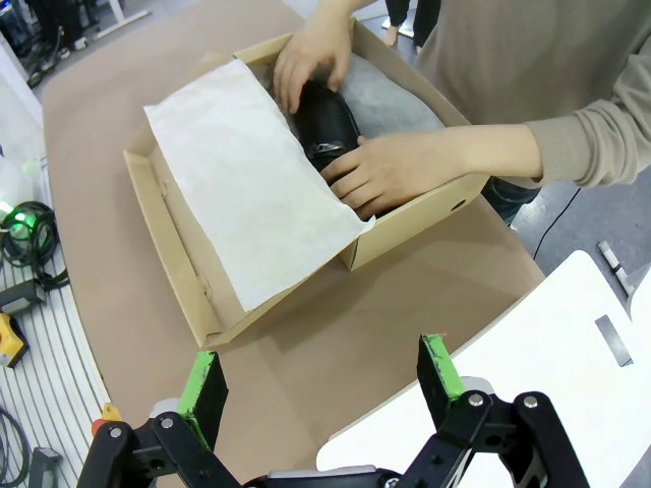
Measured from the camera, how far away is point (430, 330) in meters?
0.419

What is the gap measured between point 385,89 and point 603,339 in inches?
16.40

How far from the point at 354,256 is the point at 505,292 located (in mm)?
199

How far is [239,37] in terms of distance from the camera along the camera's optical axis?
0.701 metres

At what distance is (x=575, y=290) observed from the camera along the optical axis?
11.87 inches

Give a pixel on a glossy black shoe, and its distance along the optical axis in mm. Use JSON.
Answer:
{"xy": [326, 122], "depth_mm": 434}

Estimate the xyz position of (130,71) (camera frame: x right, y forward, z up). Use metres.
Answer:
(-0.432, 0.699, 0.420)

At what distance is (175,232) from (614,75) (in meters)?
0.661

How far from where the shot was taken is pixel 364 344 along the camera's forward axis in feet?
1.363

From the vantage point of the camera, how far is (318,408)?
390 millimetres

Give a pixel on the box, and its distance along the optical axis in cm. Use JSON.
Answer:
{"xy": [183, 254], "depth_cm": 49.5}

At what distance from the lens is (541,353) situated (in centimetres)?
32.2

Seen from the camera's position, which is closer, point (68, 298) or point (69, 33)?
point (68, 298)

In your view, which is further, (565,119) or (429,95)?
(429,95)

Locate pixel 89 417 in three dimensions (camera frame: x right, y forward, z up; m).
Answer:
(-0.410, 0.526, -0.287)

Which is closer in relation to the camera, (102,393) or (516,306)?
(516,306)

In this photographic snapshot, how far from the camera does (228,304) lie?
456mm

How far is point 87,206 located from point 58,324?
0.248 m

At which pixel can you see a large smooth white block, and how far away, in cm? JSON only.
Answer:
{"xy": [565, 351], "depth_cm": 31.8}

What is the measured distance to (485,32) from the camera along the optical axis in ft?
1.352
